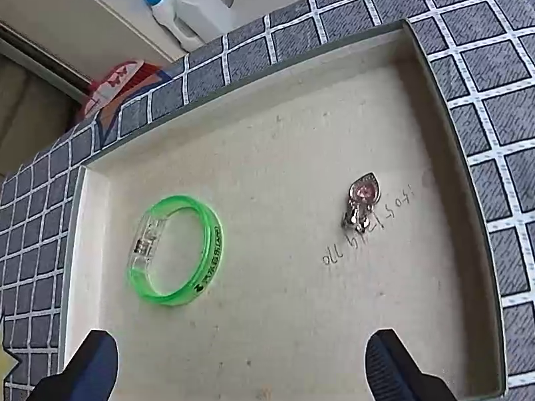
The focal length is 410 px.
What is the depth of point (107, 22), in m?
1.018
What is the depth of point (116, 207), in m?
0.348
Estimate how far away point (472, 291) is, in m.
0.175
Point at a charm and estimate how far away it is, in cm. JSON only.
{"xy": [359, 203], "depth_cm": 21.9}
